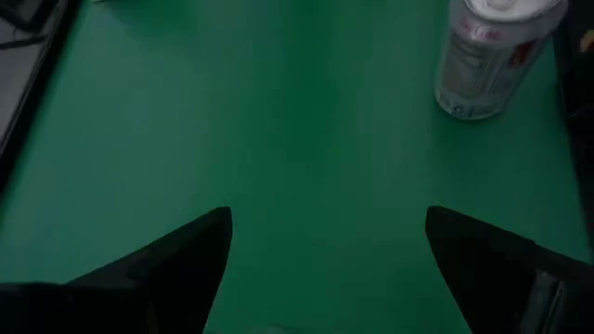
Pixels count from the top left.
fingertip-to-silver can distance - 176mm
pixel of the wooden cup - Not found
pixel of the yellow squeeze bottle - Not visible
